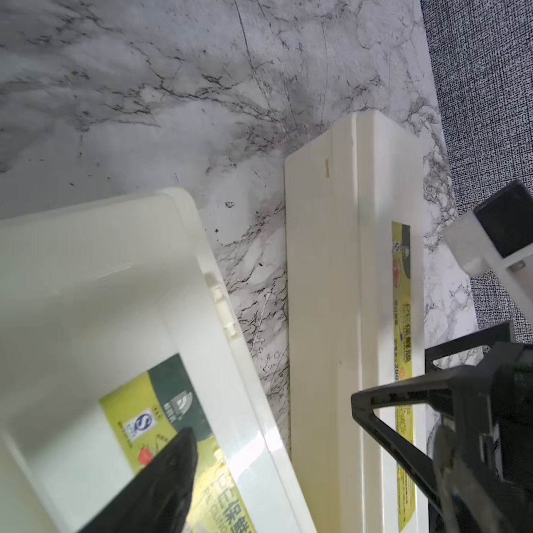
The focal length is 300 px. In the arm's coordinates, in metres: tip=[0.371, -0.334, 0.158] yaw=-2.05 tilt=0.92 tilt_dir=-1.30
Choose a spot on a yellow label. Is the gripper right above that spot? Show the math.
Yellow label: pixel (402, 261)
Going straight down, the gripper lands at: (225, 400)
Gap right in the picture ≈ 0.133 m
Gap up in the picture ≈ 0.070 m
Picture right, in the arm's axes = (cos(yaw), sin(yaw)) = (cos(-2.05), sin(-2.05)) = (-0.461, -0.887)
Picture up, in the arm's axes = (-sin(yaw), cos(yaw)) = (0.887, -0.461)
Move = gap right × picture right + gap up × picture up = 0.133 × (-0.461, -0.887) + 0.070 × (0.887, -0.461) = (0.001, -0.150) m
Target = tip + move = (0.371, -0.334) + (0.001, -0.150) = (0.372, -0.484) m
Distance to move = √(0.001² + (-0.150)²) = 0.150 m
Lined up (within 0.02 m)? 0.150 ≥ 0.02, so no
